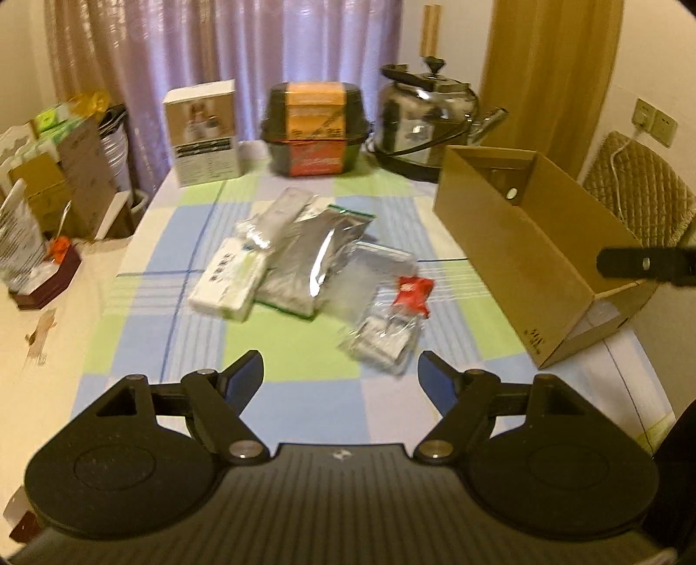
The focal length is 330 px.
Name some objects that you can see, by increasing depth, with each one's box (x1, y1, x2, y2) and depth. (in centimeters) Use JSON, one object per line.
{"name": "open cardboard box", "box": [434, 146, 656, 368], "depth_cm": 31.0}
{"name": "clear plastic packet", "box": [340, 286, 422, 375], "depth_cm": 34.4}
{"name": "white product box", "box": [188, 238, 268, 321], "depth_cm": 37.1}
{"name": "clear plastic packet", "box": [256, 205, 374, 318], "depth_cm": 37.9}
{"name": "red packet", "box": [393, 276, 435, 318], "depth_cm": 38.7}
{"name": "clear plastic packet", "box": [320, 241, 417, 325], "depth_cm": 40.9}
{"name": "clear plastic packet", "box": [237, 187, 315, 251], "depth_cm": 41.8}
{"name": "white product box", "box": [163, 80, 243, 186], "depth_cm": 48.6}
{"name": "black plastic food container", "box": [261, 83, 369, 176], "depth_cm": 51.7}
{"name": "metal kettle", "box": [374, 56, 508, 182], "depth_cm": 54.5}
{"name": "purple curtain", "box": [45, 0, 402, 193], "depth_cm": 101.3}

